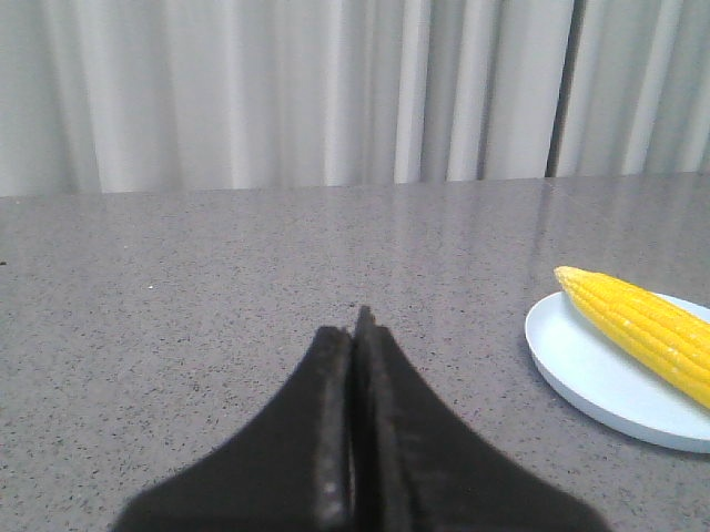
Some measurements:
**Find the distance between the plate at column 577, row 366 and the camera. Use centimetres. Answer in a sentence.**
It's roughly 40.7 cm from the lens.

**the corn at column 643, row 327 further than 100 cm from cam
Answer yes or no.**
no

**what depth is pixel column 494, row 126 at
Use centimetres. Answer in a sentence.**
That's 83.9 cm.

**Taking 100 cm as the threshold, is pixel column 389, row 218 beyond it from the camera? Answer yes or no.**
no

**quick check: pixel column 513, row 63 or pixel column 118, row 69 closer to cam? Tell me briefly.**
Pixel column 118, row 69, I think.

**How far is pixel column 132, row 42 from me, looking through this camera? Use centimetres. Answer in a sentence.**
Pixel column 132, row 42 sits about 68.5 cm away.

**Is pixel column 252, row 104 more distant from the camera than 31 cm? Answer yes or no.**
yes

**Estimate how far from the lens pixel column 616, row 466 is. Use centimetres. Tell me briefly.**
Around 32.4 cm.

